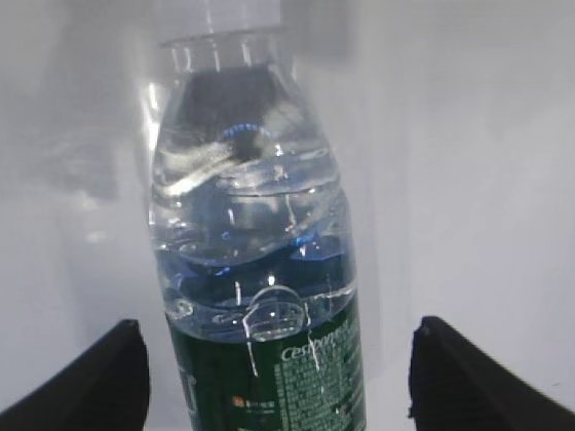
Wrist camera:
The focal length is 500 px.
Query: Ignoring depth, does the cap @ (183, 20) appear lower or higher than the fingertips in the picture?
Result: higher
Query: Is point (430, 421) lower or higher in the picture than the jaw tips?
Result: lower
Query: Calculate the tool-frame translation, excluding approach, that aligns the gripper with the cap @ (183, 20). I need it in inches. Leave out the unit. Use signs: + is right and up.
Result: -1.1, 2.6
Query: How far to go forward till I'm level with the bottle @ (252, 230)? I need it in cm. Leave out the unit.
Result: 1.9
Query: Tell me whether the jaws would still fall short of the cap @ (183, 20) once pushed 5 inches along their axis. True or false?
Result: false
